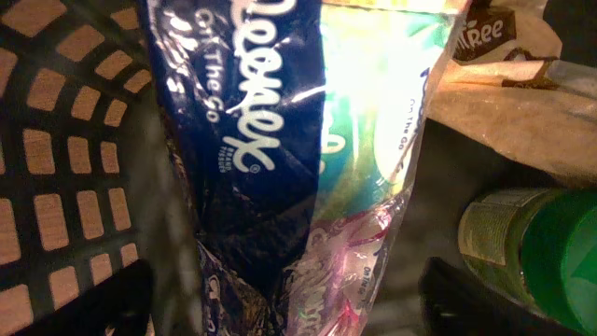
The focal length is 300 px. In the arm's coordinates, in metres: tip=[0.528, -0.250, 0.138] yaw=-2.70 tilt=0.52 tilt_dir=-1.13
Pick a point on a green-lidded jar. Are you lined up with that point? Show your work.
Green-lidded jar: pixel (527, 231)
Going straight down, the gripper lands at: (297, 228)
Gap right in the image ≈ 0.116 m
Gap up in the image ≈ 0.006 m
Image right, in the arm's axes = (cos(yaw), sin(yaw)) = (cos(-2.70), sin(-2.70)) = (-0.904, -0.427)
Image up, in the arm's axes = (-sin(yaw), cos(yaw)) = (0.427, -0.904)
Move = gap right × image right + gap up × image up = 0.116 × (-0.904, -0.427) + 0.006 × (0.427, -0.904) = (-0.102, -0.055) m
Goal = tip + move = (0.528, -0.250) + (-0.102, -0.055) = (0.426, -0.305) m
Length of the move = √((-0.102)² + (-0.055)²) = 0.116 m
Lined up (within 0.02 m)? 0.116 ≥ 0.02, so no
